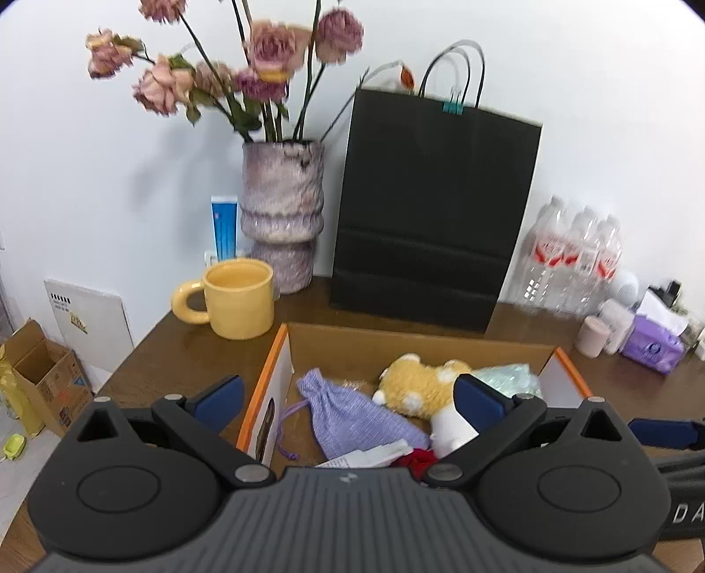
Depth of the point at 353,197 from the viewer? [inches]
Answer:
17 in
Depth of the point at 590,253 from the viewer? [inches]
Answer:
19 in
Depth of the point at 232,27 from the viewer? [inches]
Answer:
16 in
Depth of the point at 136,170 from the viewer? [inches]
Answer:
22 in
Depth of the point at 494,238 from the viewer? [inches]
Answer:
17 in
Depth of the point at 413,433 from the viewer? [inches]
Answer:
12 in
